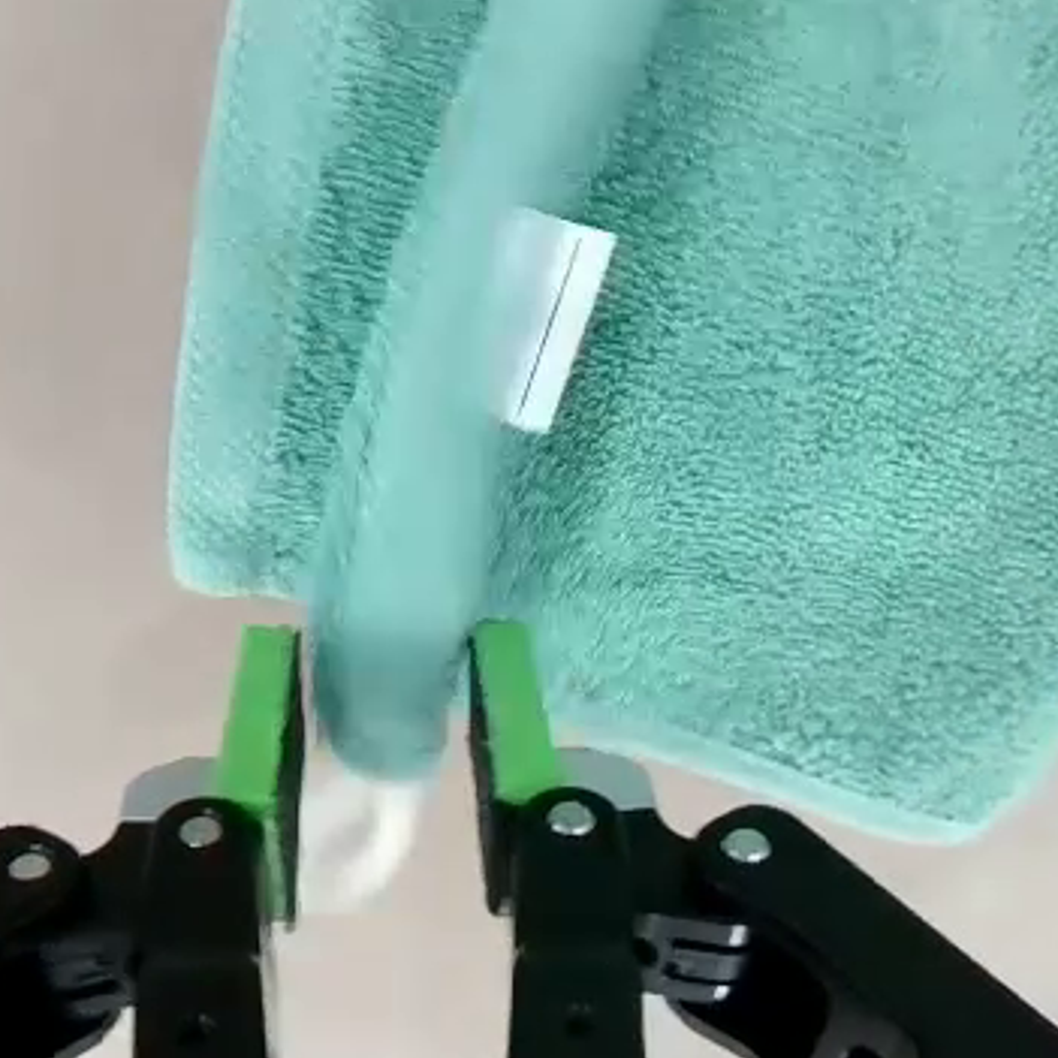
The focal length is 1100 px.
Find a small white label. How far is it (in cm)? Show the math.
Position in the image: (550, 321)
Edges: (498, 417), (563, 220)
Span in pixels = √((563 − 498)² + (417 − 220)²) = 207 px
True span ≈ 3.0 cm
Distance from the camera = focal length × true span / span in pixels = 1100 × 3.0 / 207 = 15.9 cm
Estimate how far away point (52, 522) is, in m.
0.192
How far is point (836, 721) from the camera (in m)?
0.171
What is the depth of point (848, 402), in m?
0.155
